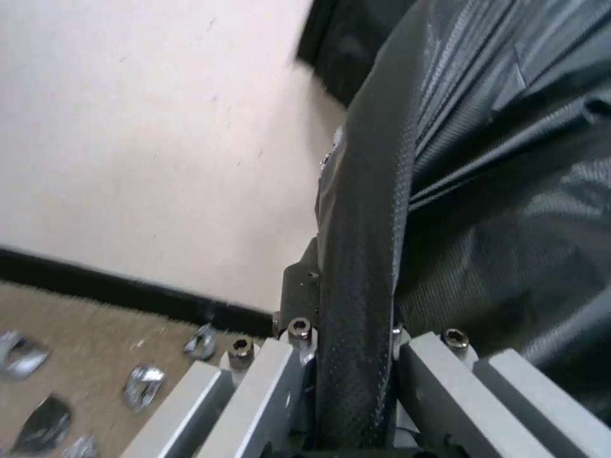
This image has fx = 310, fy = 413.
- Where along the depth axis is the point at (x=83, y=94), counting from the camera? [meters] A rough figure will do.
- Approximately 0.39 m
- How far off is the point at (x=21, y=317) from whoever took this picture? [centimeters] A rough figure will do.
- Approximately 47 cm
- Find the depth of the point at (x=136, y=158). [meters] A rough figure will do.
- Approximately 0.43 m
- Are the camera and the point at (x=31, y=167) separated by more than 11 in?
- Yep
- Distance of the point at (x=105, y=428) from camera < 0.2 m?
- Nope
